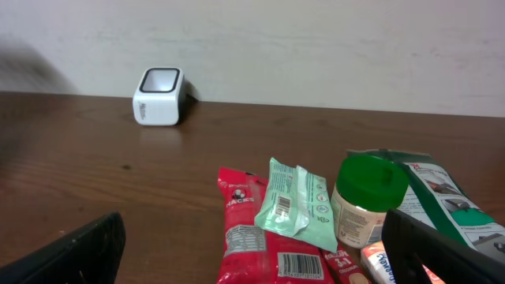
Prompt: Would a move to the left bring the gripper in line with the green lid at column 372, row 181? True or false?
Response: false

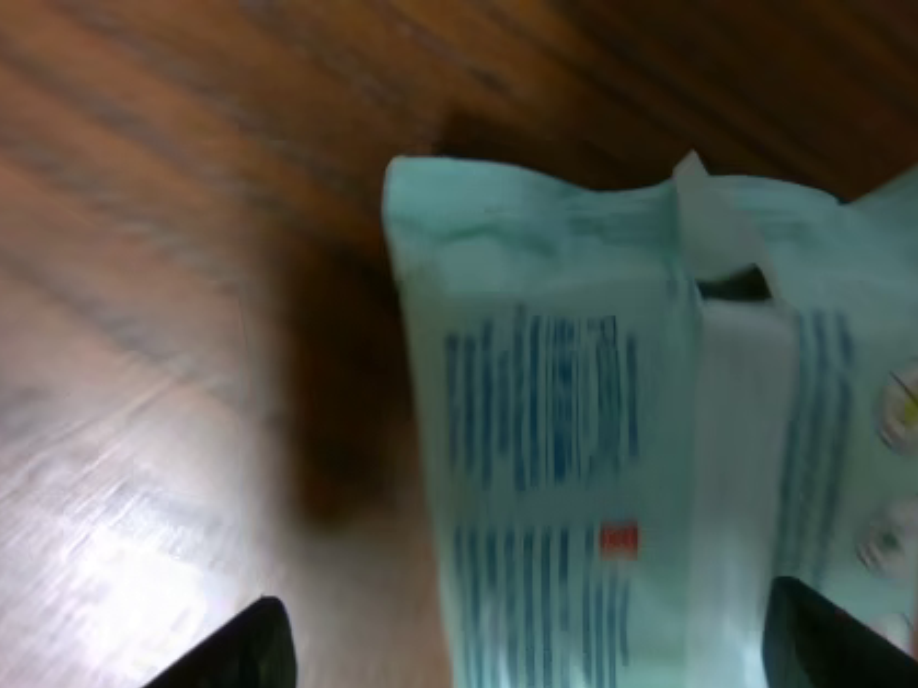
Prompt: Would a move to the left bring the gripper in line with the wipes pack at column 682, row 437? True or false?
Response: false

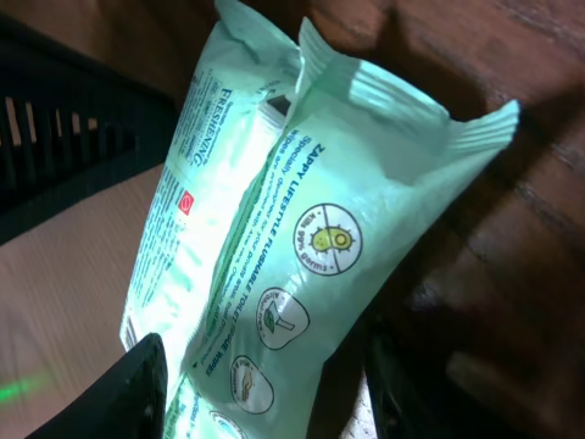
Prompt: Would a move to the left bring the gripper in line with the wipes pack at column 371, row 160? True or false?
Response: false

